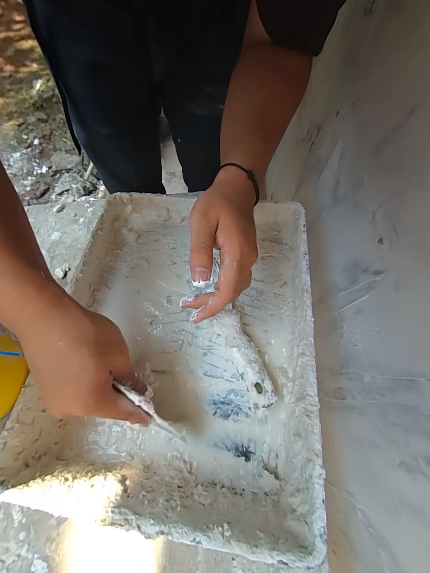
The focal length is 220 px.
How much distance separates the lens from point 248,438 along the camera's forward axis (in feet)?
0.803

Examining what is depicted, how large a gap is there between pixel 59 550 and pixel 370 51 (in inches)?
26.30

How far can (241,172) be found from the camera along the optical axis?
0.210 meters

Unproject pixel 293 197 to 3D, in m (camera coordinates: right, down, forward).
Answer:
(0.175, -0.202, 0.523)

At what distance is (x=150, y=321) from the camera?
0.906 feet

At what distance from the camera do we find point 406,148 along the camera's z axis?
23.6 cm

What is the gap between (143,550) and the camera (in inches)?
8.29

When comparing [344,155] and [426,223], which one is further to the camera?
[344,155]

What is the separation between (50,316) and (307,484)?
0.240m

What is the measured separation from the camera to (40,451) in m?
0.213

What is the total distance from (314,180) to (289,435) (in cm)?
40.7

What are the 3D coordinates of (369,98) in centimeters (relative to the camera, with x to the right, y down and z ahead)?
(18.6, -22.7, 28.9)

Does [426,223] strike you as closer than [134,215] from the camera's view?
Yes

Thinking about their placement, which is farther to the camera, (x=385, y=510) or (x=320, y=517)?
(x=385, y=510)

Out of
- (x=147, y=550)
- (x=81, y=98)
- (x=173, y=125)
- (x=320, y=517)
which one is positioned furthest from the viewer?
(x=173, y=125)

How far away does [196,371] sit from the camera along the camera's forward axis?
0.253 meters

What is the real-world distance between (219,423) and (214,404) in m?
0.023

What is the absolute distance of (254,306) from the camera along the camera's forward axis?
0.917 feet

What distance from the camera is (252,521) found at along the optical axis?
17.9 cm

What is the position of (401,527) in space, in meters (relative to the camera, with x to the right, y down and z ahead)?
(0.187, 0.246, 0.222)

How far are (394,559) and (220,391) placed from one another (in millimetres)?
247

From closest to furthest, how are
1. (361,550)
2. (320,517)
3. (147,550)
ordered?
(320,517), (147,550), (361,550)

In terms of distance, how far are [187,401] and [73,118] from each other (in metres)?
0.533
